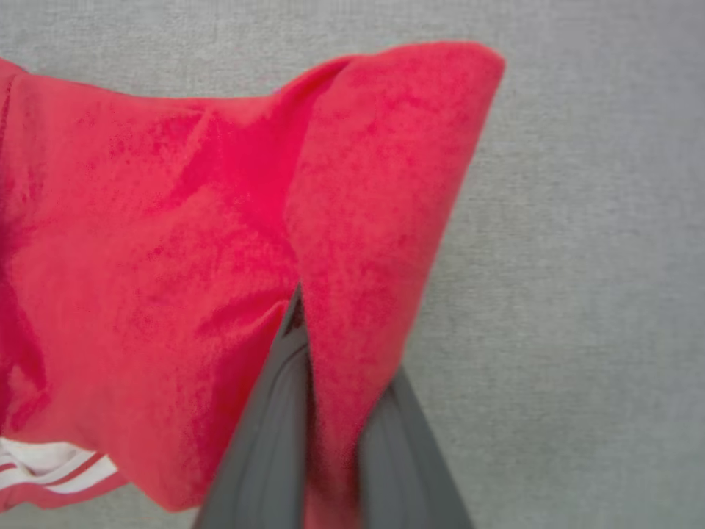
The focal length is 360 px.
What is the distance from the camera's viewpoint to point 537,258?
0.548ft

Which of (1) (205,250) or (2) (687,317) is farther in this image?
(2) (687,317)

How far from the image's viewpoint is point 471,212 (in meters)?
0.167

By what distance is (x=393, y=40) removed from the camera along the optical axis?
177mm

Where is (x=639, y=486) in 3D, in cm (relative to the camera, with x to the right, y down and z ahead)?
(12.5, 9.7, 15.9)

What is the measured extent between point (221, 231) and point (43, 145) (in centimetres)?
9.6

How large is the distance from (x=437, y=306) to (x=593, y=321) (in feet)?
0.232

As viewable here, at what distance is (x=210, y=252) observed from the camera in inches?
5.43

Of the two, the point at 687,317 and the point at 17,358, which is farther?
the point at 687,317

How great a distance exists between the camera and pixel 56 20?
0.553 ft

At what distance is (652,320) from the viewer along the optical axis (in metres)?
0.168

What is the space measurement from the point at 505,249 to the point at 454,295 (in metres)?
0.032

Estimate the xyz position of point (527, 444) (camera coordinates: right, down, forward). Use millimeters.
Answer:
(75, 78, 158)

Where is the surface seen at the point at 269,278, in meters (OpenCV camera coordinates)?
(-0.031, 0.005, 0.133)

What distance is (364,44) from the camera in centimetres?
17.6

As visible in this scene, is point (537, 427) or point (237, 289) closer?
point (237, 289)

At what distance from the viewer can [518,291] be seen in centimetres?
16.5

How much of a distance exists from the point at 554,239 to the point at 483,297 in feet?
0.142

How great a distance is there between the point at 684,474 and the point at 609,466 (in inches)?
1.42

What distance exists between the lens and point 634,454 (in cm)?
16.0

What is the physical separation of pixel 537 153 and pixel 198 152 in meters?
0.157
